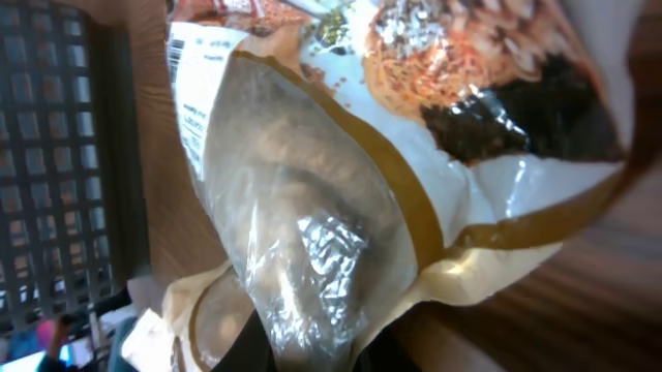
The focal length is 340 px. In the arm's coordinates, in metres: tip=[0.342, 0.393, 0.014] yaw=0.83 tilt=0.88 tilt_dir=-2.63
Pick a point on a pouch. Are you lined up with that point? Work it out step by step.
Pouch: at (342, 186)
Spot straight below the gripper: (382, 282)
Gap right in the image: about 0.015 m, after correcting for the viewing angle (in raw pixels, the point is left of the landing spot)
Gap up in the image: about 0.038 m
Image right, in the arm's axes = (cos(yaw), sin(yaw)) = (cos(0.83), sin(0.83)) = (0.675, 0.738)
Image up, in the arm's axes = (-sin(yaw), cos(yaw)) = (-0.738, 0.675)
Move = gap right * image right + gap up * image up = 0.015 * (0.675, 0.738) + 0.038 * (-0.738, 0.675) = (-0.018, 0.037) m
Target = tip + move = (0.342, 0.393) + (-0.018, 0.037) = (0.324, 0.430) m
Distance to move = sqrt((-0.018)^2 + 0.037^2) = 0.041 m
Lined up (within 0.02 m)? 0.041 >= 0.02, so no
